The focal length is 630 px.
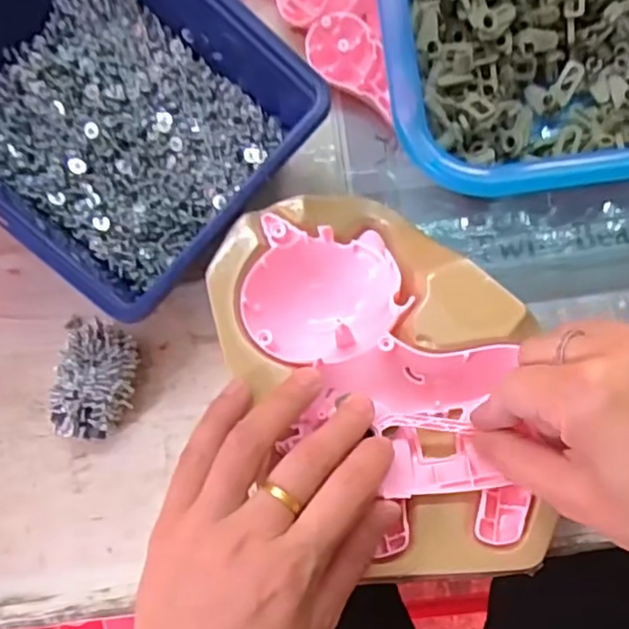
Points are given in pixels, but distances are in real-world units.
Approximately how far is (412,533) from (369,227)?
0.493ft

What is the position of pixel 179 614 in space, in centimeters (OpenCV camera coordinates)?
(-5.2, 11.7, 23.5)

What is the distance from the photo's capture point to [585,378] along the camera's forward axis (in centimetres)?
20.2

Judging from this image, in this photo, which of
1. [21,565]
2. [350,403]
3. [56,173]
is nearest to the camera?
[350,403]

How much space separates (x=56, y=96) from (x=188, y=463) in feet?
0.665

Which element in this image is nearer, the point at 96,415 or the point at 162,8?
the point at 96,415

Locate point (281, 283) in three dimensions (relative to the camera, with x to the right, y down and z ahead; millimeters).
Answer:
(-13, -11, 310)

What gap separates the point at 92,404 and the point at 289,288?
0.363ft

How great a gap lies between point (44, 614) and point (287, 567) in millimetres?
162

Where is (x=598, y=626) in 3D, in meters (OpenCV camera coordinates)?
(0.225, 0.245, 0.437)

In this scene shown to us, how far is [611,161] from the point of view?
0.321 meters

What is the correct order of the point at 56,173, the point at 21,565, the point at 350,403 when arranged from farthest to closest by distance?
1. the point at 56,173
2. the point at 21,565
3. the point at 350,403

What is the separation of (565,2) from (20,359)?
32.8cm

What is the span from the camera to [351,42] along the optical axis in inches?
14.57

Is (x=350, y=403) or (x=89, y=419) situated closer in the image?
(x=350, y=403)

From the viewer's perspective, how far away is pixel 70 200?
351mm

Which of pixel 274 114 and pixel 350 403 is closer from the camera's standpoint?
pixel 350 403

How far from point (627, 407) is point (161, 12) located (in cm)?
29.8

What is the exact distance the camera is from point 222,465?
243 millimetres

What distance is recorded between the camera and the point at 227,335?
293mm

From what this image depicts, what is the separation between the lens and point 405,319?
28.7 centimetres

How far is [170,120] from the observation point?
36.2cm

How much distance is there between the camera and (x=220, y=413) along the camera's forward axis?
0.884ft
